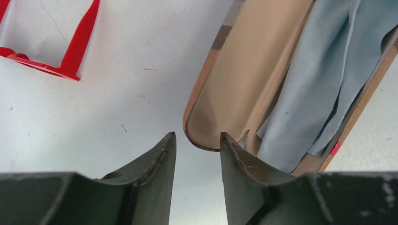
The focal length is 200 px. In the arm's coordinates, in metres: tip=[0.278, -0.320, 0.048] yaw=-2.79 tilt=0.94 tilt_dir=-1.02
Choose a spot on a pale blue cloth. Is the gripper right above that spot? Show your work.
Pale blue cloth: at (324, 79)
Spot straight below the gripper: (197, 136)
Gap right in the image ≈ 0.092 m
Gap up in the image ≈ 0.042 m
Image right, in the arm's axes = (cos(yaw), sin(yaw)) = (cos(-2.79), sin(-2.79)) = (-0.939, -0.344)
Image up, in the arm's axes = (-sin(yaw), cos(yaw)) = (0.344, -0.939)
Move = gap right × image right + gap up × image up = 0.092 × (-0.939, -0.344) + 0.042 × (0.344, -0.939) = (-0.072, -0.071) m
Goal = tip + move = (0.278, -0.320) + (-0.072, -0.071) = (0.206, -0.391) m
Length of the move = √((-0.072)² + (-0.071)²) = 0.101 m
Lined up (within 0.02 m)? 0.101 ≥ 0.02, so no
